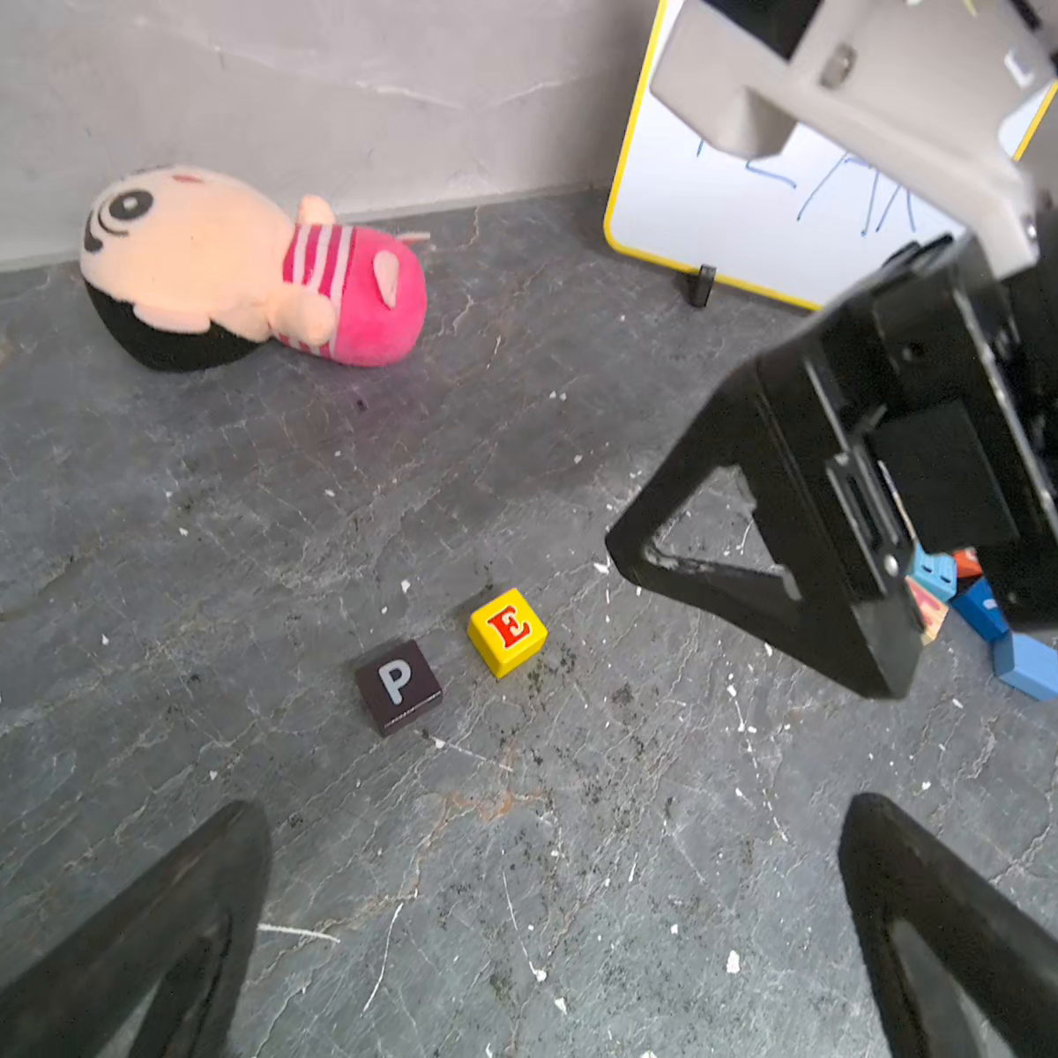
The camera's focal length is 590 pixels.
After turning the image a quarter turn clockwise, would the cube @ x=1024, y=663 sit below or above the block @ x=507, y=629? below
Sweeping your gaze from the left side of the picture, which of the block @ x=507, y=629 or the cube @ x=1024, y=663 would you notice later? the cube
